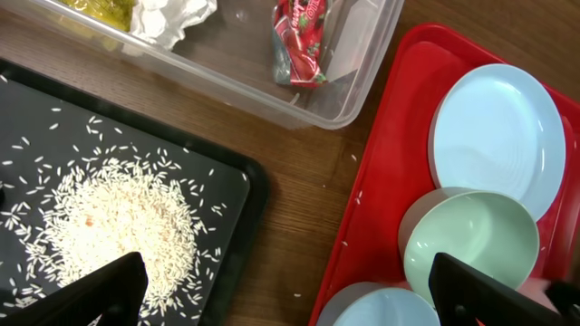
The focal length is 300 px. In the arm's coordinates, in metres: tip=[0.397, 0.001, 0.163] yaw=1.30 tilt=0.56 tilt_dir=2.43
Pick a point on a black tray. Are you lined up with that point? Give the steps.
Black tray: pixel (244, 189)
Going straight down, the gripper lands at: (239, 209)
Error right in the image ~ 0.004 m
Error up in the image ~ 0.018 m
Image right, in the arm's axes = (cos(yaw), sin(yaw)) = (cos(1.30), sin(1.30)) = (0.267, 0.964)
Image up, in the arm's axes = (-sin(yaw), cos(yaw)) = (-0.964, 0.267)
Move = error right * image right + error up * image up = 0.004 * (0.267, 0.964) + 0.018 * (-0.964, 0.267) = (-0.016, 0.009) m
Target = tip + move = (0.397, 0.001) + (-0.016, 0.009) = (0.381, 0.010) m
Length of the move = sqrt((-0.016)**2 + 0.009**2) = 0.018 m
Lined up (within 0.02 m)? 0.018 < 0.02, so yes
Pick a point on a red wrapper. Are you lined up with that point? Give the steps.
Red wrapper: pixel (299, 36)
Going straight down, the gripper lands at: (239, 209)
Error right in the image ~ 0.045 m
Error up in the image ~ 0.146 m
Image right, in the arm's axes = (cos(yaw), sin(yaw)) = (cos(1.30), sin(1.30)) = (0.267, 0.964)
Image up, in the arm's axes = (-sin(yaw), cos(yaw)) = (-0.964, 0.267)
Move = error right * image right + error up * image up = 0.045 * (0.267, 0.964) + 0.146 * (-0.964, 0.267) = (-0.129, 0.082) m
Target = tip + move = (0.397, 0.001) + (-0.129, 0.082) = (0.268, 0.083) m
Length of the move = sqrt((-0.129)**2 + 0.082**2) = 0.153 m
Lined up (within 0.02 m)? 0.153 >= 0.02, so no
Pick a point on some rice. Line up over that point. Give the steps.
Rice: pixel (117, 217)
Going straight down, the gripper lands at: (239, 209)
Error right in the image ~ -0.096 m
Error up in the image ~ -0.004 m
Image right, in the arm's axes = (cos(yaw), sin(yaw)) = (cos(1.30), sin(1.30)) = (0.267, 0.964)
Image up, in the arm's axes = (-sin(yaw), cos(yaw)) = (-0.964, 0.267)
Move = error right * image right + error up * image up = -0.096 * (0.267, 0.964) + (-0.004) * (-0.964, 0.267) = (-0.022, -0.094) m
Target = tip + move = (0.397, 0.001) + (-0.022, -0.094) = (0.375, -0.093) m
Length of the move = sqrt((-0.022)**2 + (-0.094)**2) = 0.097 m
Lined up to begin with (within 0.02 m)? 0.097 >= 0.02, so no
